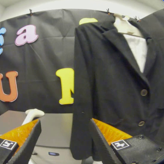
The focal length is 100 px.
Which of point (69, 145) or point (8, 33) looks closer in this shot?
point (69, 145)

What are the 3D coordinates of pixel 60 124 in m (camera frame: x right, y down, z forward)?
(-0.099, 0.241, 0.430)

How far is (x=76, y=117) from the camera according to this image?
258mm

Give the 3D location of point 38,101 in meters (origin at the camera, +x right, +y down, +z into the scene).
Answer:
(-0.334, 0.173, 0.690)

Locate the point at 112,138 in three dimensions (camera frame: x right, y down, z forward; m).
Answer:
(0.037, 0.071, 0.087)

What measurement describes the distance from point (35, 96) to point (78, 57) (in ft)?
1.89

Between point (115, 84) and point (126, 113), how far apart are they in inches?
4.21

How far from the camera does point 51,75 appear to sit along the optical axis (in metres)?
0.68

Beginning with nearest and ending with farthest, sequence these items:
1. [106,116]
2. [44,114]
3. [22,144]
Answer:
[22,144]
[106,116]
[44,114]

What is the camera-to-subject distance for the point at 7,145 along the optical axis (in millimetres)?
48

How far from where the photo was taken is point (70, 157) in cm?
22.2

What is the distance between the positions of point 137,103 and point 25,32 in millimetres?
906

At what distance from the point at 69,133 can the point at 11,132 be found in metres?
0.33

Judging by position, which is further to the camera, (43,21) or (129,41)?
(43,21)

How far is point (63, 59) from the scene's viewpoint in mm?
679

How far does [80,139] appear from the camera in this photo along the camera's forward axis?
244 mm

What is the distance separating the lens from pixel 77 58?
27.8cm

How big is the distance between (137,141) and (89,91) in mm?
200

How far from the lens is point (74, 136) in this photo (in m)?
0.25

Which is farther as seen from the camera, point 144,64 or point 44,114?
point 44,114

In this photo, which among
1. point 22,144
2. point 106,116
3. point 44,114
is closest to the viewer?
point 22,144

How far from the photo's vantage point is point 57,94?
69.3cm

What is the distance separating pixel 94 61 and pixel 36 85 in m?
0.57
